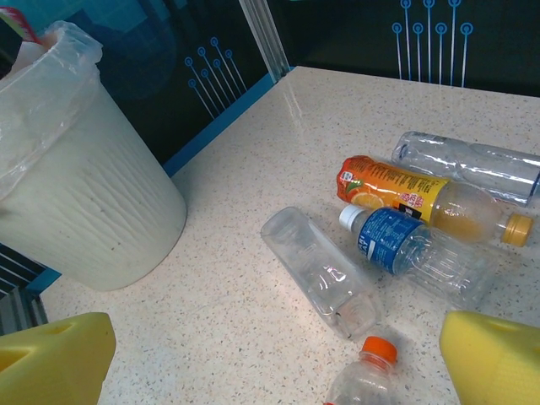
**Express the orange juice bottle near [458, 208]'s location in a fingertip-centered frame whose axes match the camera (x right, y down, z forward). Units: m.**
(0.189, -0.032, 0.240)

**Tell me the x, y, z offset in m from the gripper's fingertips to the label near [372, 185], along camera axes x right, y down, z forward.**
(0.117, -0.059, 0.293)

